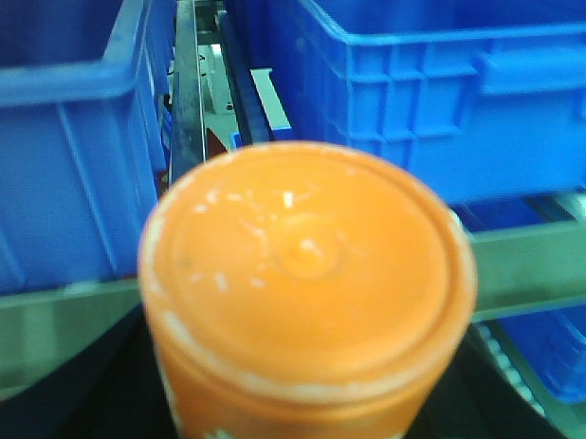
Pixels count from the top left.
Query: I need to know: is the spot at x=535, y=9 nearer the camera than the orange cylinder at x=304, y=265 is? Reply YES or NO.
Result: NO
